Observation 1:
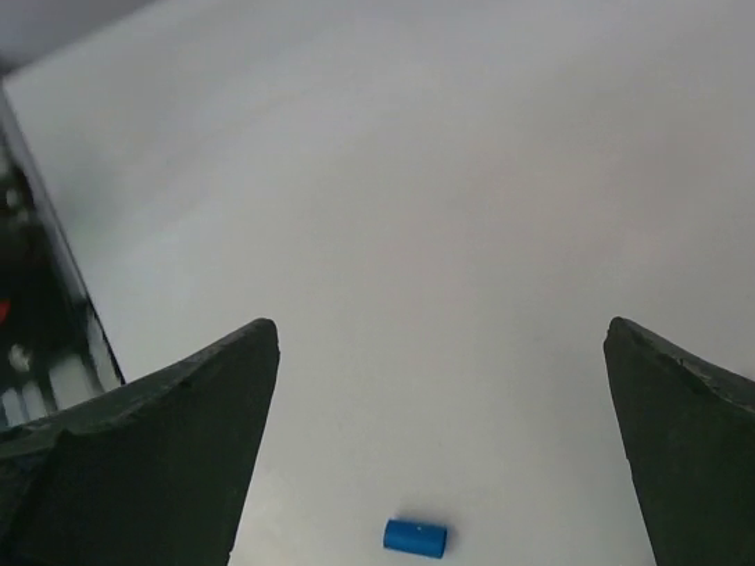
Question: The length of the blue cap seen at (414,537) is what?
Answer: ~33 mm

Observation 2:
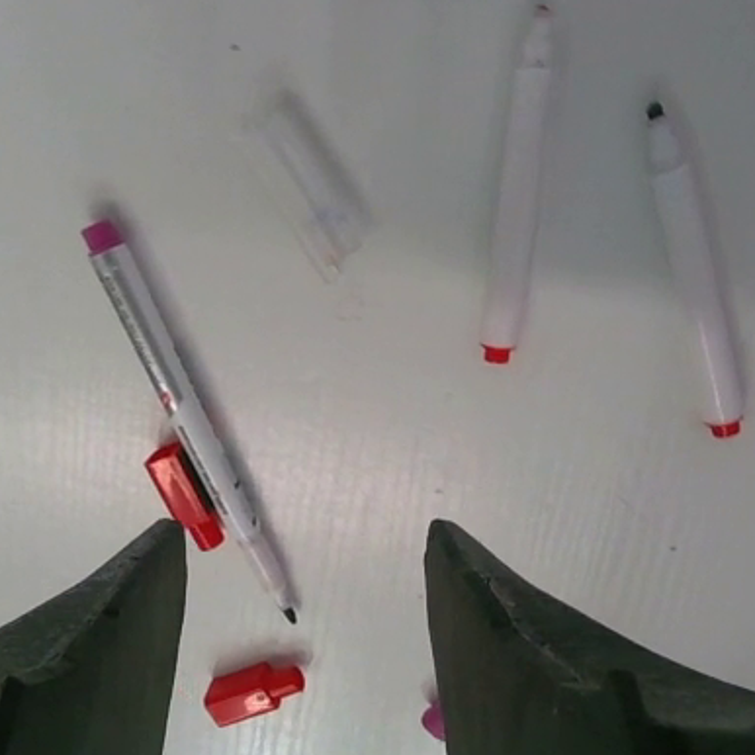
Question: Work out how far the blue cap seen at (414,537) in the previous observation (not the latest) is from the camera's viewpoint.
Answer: ~277 mm

